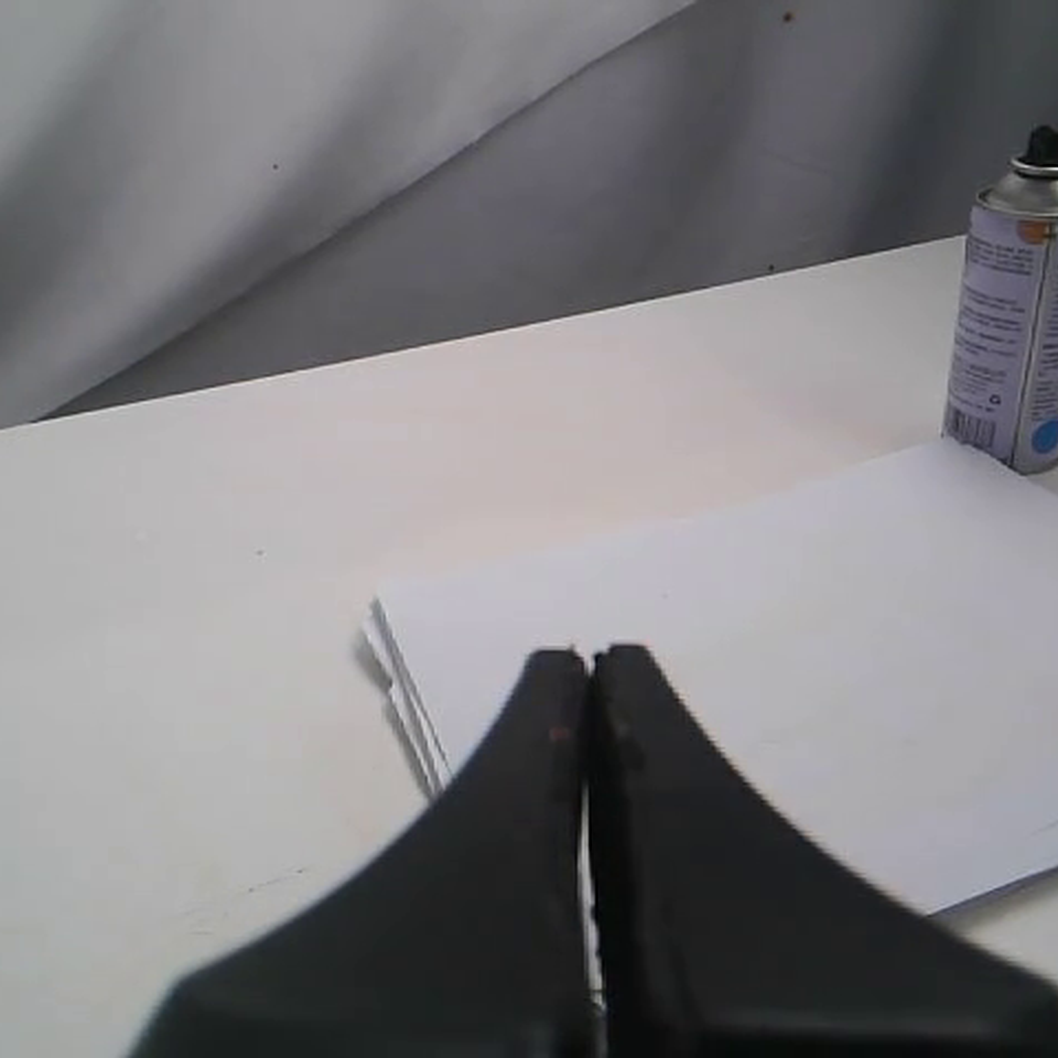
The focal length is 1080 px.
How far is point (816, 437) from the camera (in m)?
0.587
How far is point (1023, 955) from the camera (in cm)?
31.1
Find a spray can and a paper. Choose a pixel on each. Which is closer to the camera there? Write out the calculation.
Spray can: pixel (1037, 236), depth ~ 49.0 cm
Paper: pixel (968, 688), depth ~ 40.1 cm
Comparison: 40.1 < 49.0
Closer to the camera: paper
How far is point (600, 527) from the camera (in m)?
0.516
